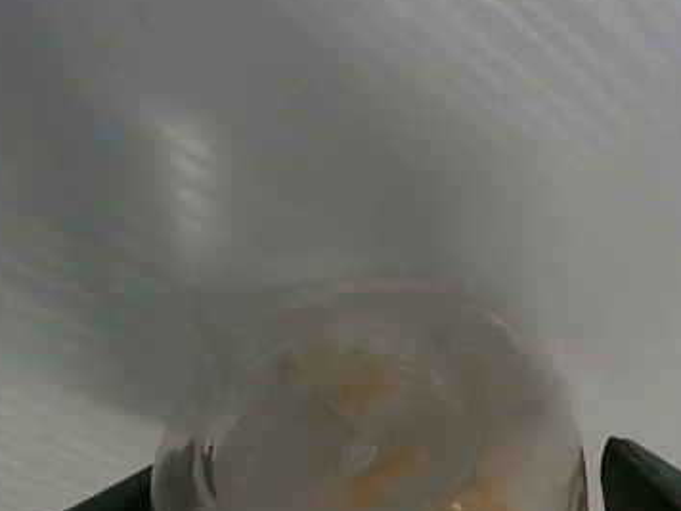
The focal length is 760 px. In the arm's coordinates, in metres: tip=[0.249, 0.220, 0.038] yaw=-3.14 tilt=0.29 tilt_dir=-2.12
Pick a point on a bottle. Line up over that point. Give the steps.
Bottle: at (373, 488)
Spot straight below the gripper: (407, 457)
Gap right in the picture ≈ -0.008 m
Gap up in the picture ≈ 0.022 m (as if seen from straight overhead; perspective puts the point's pixel below the landing spot)
Picture right, in the arm's axes = (cos(yaw), sin(yaw)) = (cos(-3.14), sin(-3.14)) = (-1.000, -0.002)
Picture up, in the arm's axes = (-sin(yaw), cos(yaw)) = (0.002, -1.000)
Move = gap right · picture right + gap up · picture up = -0.008 · (-1.000, -0.002) + 0.022 · (0.002, -1.000) = (0.008, -0.022) m
New position = tip + move = (0.249, 0.220) + (0.008, -0.022) = (0.257, 0.198) m
Length of the move = √(0.008² + (-0.022)²) = 0.023 m
Lined up before moving (within 0.02 m)? 0.023 ≥ 0.02, so no
